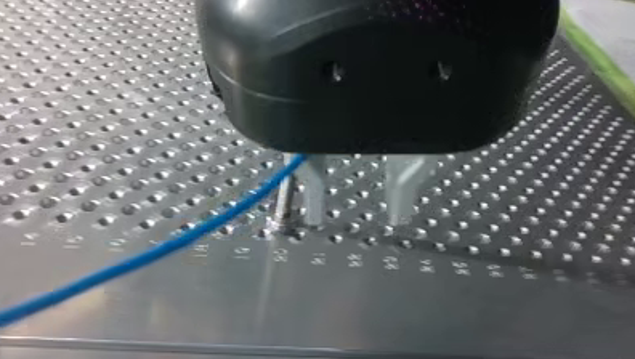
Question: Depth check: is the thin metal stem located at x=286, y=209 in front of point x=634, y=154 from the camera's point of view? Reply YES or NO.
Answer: YES.

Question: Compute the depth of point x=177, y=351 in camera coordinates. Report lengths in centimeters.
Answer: 20.1 centimeters.

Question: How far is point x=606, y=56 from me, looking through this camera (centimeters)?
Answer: 57.4 centimeters.

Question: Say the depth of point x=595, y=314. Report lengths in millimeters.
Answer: 257 millimeters.

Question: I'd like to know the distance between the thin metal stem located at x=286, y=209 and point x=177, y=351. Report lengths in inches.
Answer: 3.6 inches.

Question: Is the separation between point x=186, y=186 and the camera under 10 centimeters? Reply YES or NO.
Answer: NO.

